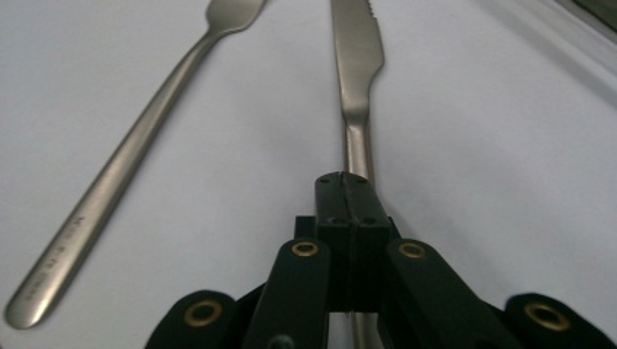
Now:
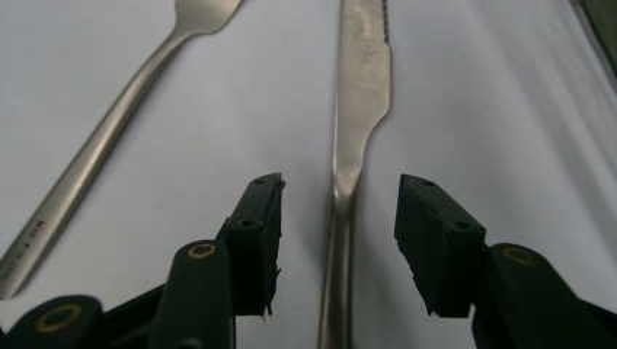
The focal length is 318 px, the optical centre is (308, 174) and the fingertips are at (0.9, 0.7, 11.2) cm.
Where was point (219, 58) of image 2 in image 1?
[251, 46]
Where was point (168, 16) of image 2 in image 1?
[201, 27]
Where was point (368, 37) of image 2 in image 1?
[357, 13]
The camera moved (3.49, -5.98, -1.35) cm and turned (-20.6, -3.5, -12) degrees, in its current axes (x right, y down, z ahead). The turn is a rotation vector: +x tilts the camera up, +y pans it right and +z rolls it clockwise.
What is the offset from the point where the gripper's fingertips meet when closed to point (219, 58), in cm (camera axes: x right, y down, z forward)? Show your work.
In image 1: (251, 46)
Lens distortion: small
Without the rotation = (251, 46) rotated by (20.6, 3.5, 12) degrees = (308, -126)
Disparity in y = -126 - 58 = -184 px
Pixels from centre = -126 - 174 = -300 px
Depth = (focal length * move down - pixels from centre * move ahead) / disparity = (318 * (-5.98) - (-300) * (-1.35)) / (-184) = (-1901.64 - 405) / (-184) = -2306.64 / (-184) = 12.5 cm
Right of the camera = (x - centre x) * depth / focal length = (219 - 308) * 12.5 / 318 = -3.5 cm
Down from the camera = (y - centre y) * depth / focal length = (58 - 174) * 12.5 / 318 = -4.6 cm
From the fingertips = (right, down, depth) - fingertips = (-3.5, -4.6, 12.5) - (0.9, 0.7, 11.2) = (-4.4, -5.3, 1.3) cm
Between the fingers? no
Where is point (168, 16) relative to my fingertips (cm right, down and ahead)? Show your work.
In image 1: (201, 27)
Lens distortion: small
Without the rotation = (201, 27) rotated by (20.6, 3.5, 12) degrees = (249, -169)
Disparity in y = -169 - 16 = -185 px
Pixels from centre = -169 - 174 = -343 px
Depth = (focal length * move down - pixels from centre * move ahead) / disparity = (318 * (-5.98) - (-343) * (-1.35)) / (-185) = (-1901.64 - 463.05) / (-185) = -2364.69 / (-185) = 12.8 cm
Right of the camera = (x - centre x) * depth / focal length = (168 - 308) * 12.8 / 318 = -5.6 cm
Down from the camera = (y - centre y) * depth / focal length = (16 - 174) * 12.8 / 318 = -6.4 cm
From the fingertips = (right, down, depth) - fingertips = (-5.6, -6.4, 12.8) - (0.9, 0.7, 11.2) = (-6.5, -7.1, 1.6) cm
Between the fingers? no
